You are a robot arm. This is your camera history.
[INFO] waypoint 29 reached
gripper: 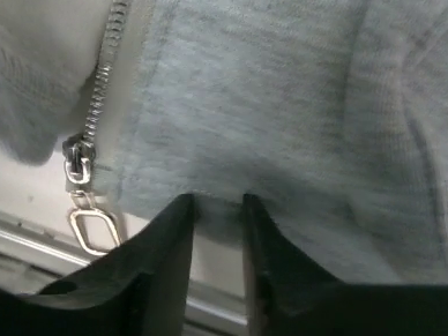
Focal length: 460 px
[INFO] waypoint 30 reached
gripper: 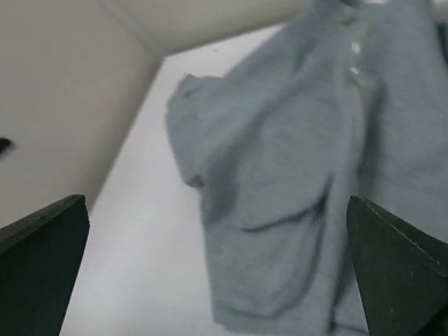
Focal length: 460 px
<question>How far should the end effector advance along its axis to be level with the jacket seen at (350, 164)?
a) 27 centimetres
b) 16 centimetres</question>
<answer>a</answer>
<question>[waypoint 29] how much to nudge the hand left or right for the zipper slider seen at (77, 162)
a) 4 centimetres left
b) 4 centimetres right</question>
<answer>a</answer>
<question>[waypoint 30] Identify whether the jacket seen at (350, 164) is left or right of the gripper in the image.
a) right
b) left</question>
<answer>a</answer>
